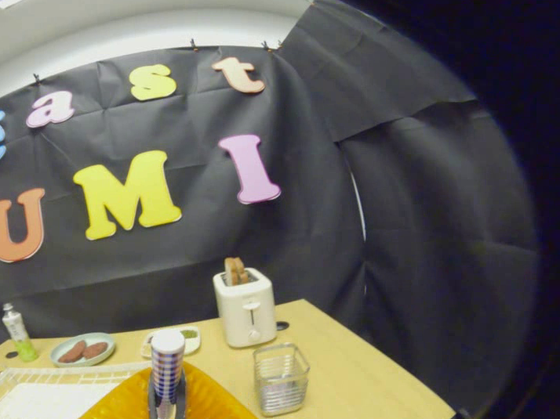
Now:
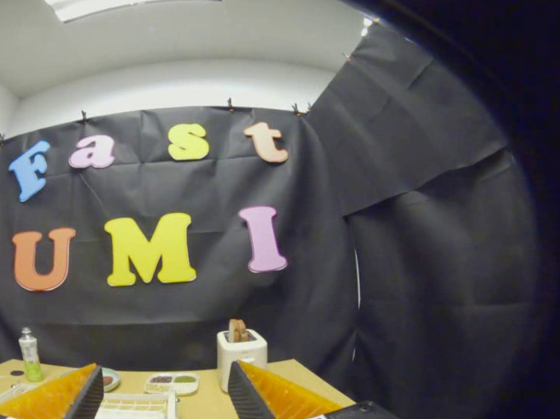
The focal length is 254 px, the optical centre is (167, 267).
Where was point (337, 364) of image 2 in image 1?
[350, 301]
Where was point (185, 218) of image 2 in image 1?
[160, 155]
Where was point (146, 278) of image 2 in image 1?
[127, 225]
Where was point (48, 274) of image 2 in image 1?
[24, 240]
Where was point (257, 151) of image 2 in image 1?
[230, 83]
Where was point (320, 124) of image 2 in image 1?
[294, 58]
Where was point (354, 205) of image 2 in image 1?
[344, 131]
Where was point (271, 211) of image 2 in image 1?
[255, 138]
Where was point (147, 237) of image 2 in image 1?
[121, 181]
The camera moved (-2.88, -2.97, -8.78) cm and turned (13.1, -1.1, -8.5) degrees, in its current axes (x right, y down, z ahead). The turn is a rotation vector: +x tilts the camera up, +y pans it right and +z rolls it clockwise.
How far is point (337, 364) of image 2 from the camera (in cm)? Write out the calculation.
Same point in image 1: (350, 301)
Lens distortion: too large to triangulate
Depth ≈ 85.4 cm
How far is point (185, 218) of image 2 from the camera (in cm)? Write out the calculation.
Same point in image 1: (160, 155)
Lens distortion: too large to triangulate
Depth ≈ 96.6 cm
